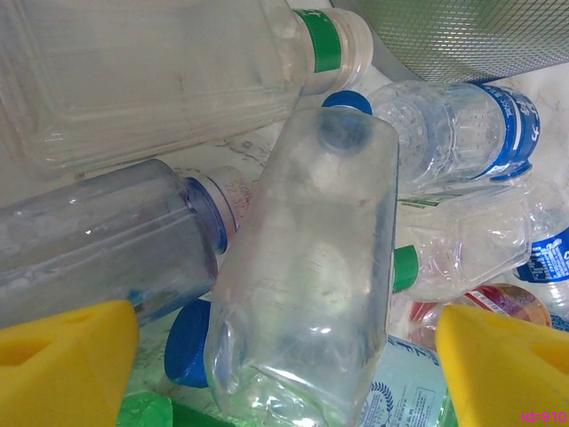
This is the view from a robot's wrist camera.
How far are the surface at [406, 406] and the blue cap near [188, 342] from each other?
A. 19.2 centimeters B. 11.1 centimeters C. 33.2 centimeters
B
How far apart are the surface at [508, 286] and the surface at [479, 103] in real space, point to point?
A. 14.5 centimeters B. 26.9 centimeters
A
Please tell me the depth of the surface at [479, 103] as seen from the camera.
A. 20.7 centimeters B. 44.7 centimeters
A
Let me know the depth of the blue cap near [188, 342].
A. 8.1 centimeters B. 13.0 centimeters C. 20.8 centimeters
B
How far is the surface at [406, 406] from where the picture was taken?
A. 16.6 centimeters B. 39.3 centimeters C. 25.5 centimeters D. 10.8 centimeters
A
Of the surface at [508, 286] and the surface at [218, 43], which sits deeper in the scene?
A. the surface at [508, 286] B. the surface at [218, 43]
A
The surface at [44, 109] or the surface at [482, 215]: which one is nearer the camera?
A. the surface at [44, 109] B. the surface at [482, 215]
A
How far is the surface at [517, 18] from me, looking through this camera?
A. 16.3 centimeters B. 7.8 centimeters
A
